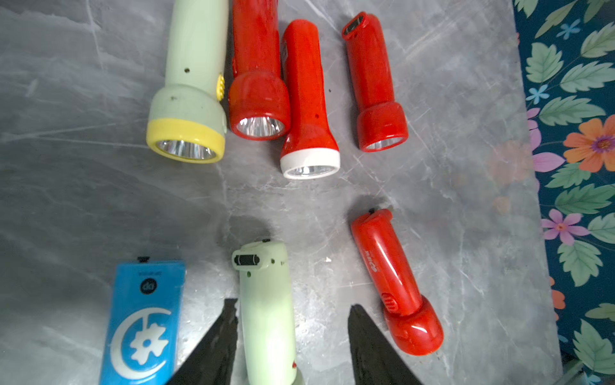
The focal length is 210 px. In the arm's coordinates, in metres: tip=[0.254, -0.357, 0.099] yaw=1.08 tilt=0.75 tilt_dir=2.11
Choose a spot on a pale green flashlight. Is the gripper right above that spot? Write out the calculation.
Pale green flashlight: pixel (266, 300)
Spot straight below the gripper: (263, 287)
Gap right in the picture ≈ 0.002 m
Gap up in the picture ≈ -0.007 m
Picture right, in the arm's axes = (cos(yaw), sin(yaw)) = (cos(1.08), sin(1.08)) = (0.471, 0.882)
Picture up, in the arm's axes = (-sin(yaw), cos(yaw)) = (-0.882, 0.471)
Move = gap right × picture right + gap up × picture up = 0.002 × (0.471, 0.882) + (-0.007) × (-0.882, 0.471) = (0.007, -0.002) m
Goal = tip + move = (0.254, -0.357) + (0.007, -0.002) = (0.261, -0.359) m
Distance to move = √(0.007² + (-0.002)²) = 0.007 m
Lined up (within 0.02 m)? 0.007 < 0.02, so yes
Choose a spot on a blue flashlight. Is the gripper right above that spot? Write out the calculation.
Blue flashlight: pixel (143, 317)
Spot straight below the gripper: (263, 287)
Gap right in the picture ≈ -0.065 m
Gap up in the picture ≈ -0.008 m
Picture right, in the arm's axes = (cos(yaw), sin(yaw)) = (cos(1.08), sin(1.08)) = (0.471, 0.882)
Picture up, in the arm's axes = (-sin(yaw), cos(yaw)) = (-0.882, 0.471)
Move = gap right × picture right + gap up × picture up = -0.065 × (0.471, 0.882) + (-0.008) × (-0.882, 0.471) = (-0.024, -0.061) m
Goal = tip + move = (0.254, -0.357) + (-0.024, -0.061) = (0.230, -0.418) m
Distance to move = √((-0.024)² + (-0.061)²) = 0.066 m
Lined up (within 0.02 m)? 0.066 ≥ 0.02, so no
